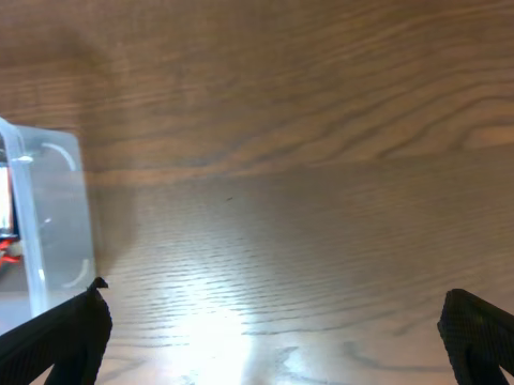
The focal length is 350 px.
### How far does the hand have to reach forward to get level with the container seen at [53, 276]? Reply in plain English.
About 144 millimetres along the axis.

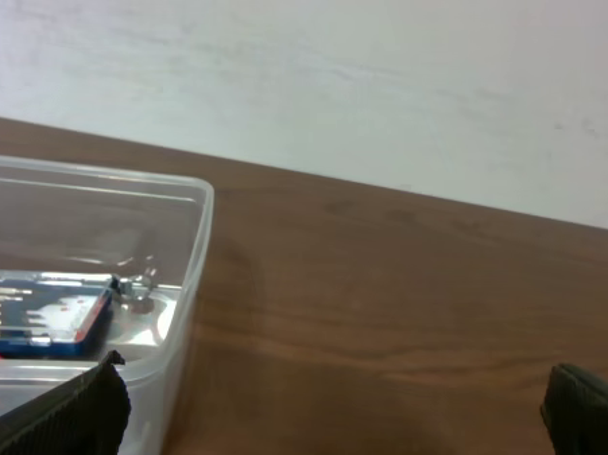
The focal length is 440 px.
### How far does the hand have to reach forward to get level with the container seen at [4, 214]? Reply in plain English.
About 231 millimetres along the axis.

